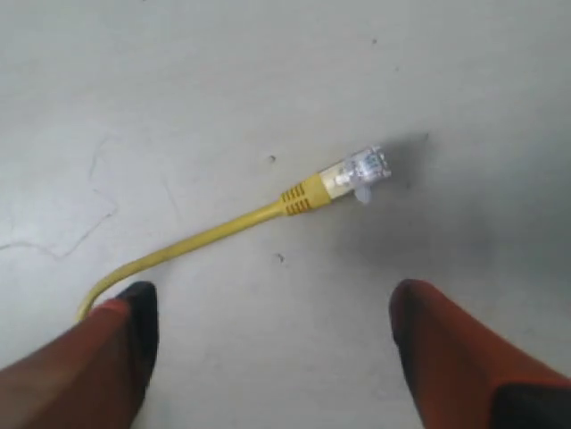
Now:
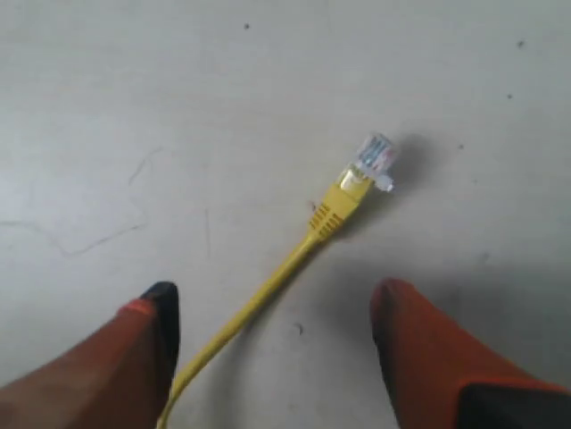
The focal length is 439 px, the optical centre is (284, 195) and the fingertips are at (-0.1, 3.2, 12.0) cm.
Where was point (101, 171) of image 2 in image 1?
[61, 174]
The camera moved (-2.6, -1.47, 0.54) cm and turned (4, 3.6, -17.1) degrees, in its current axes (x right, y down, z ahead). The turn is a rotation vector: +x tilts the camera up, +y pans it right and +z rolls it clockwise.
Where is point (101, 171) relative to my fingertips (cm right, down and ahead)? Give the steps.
Match in image 1: (61, 174)
Lens distortion: small
With the camera's turn undone = (61, 174) rotated by (-4, -3.6, 17.1) degrees = (39, 133)
Parallax in x = 39 − 101 = -62 px
Pixels from centre = 39 − 284 = -245 px
Depth = (focal length × move right − pixels from centre × move ahead) ÷ parallax = (439 × (-2.6) − (-245) × 0.54) ÷ (-62) = (-1141.4 − (-132.3)) ÷ (-62) = -1009.1 ÷ (-62) = 16.3 cm
Right of the camera = (x − centre x) × depth ÷ focal length = (101 − 284) × 16.3 ÷ 439 = -6.8 cm
Down from the camera = (y − centre y) × depth ÷ focal length = (171 − 195) × 16.3 ÷ 439 = -0.9 cm
From the fingertips = (right, down, depth) − fingertips = (-6.8, -0.9, 16.3) − (-0.1, 3.2, 12.0) = (-6.7, -4.1, 4.3) cm
Between the fingers? no
